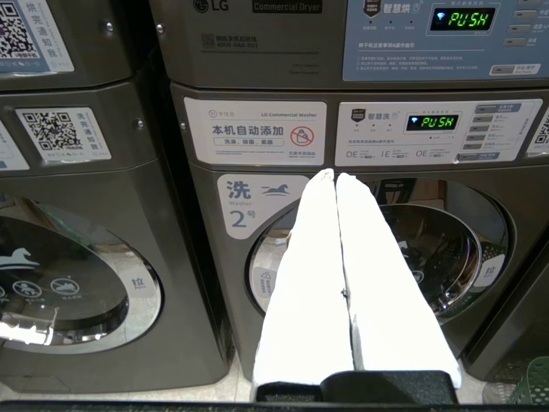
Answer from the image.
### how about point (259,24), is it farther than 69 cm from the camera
No

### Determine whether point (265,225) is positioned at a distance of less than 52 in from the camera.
Yes

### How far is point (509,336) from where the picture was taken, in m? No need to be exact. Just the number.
0.96

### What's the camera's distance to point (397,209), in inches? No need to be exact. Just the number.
25

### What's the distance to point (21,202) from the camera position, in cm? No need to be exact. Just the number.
63

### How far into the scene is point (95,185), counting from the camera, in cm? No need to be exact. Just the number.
60

